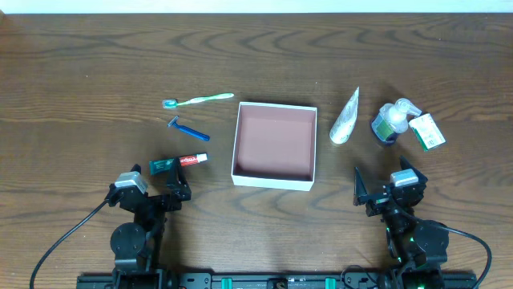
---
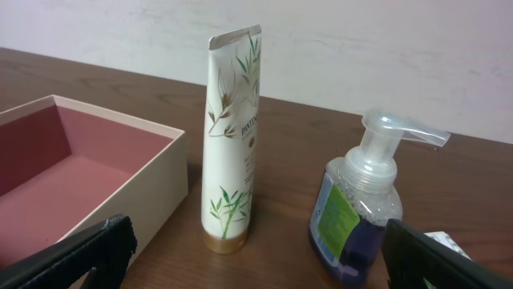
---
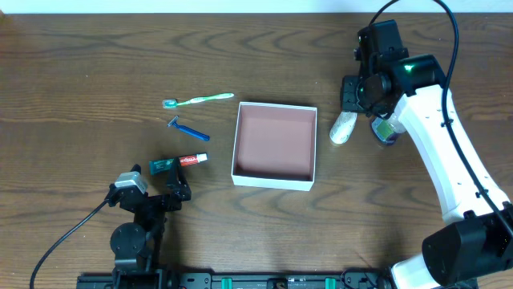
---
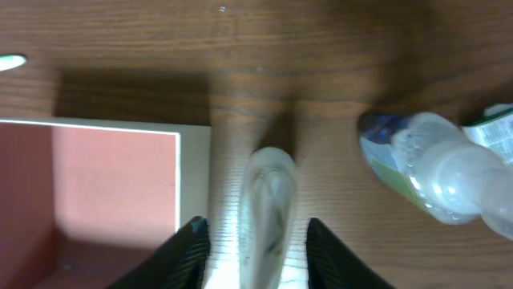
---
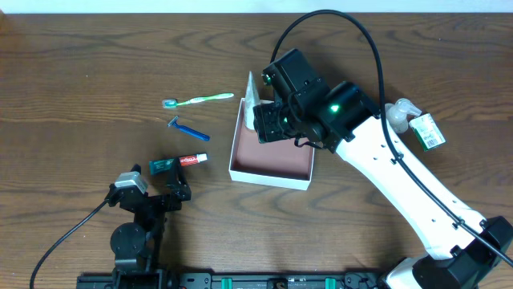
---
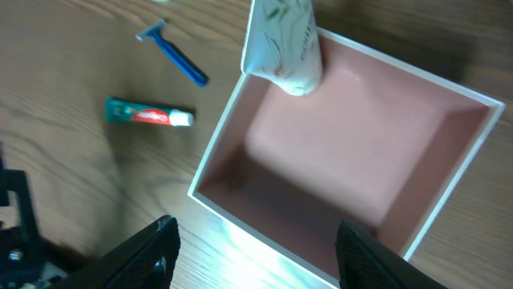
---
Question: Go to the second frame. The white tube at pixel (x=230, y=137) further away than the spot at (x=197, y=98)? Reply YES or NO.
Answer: NO

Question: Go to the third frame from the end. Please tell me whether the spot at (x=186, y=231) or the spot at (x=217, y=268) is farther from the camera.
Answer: the spot at (x=217, y=268)

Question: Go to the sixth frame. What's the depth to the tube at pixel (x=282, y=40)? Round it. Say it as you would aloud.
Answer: fourteen centimetres

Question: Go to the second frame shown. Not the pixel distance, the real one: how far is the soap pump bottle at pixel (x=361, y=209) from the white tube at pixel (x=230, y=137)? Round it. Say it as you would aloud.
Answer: twelve centimetres

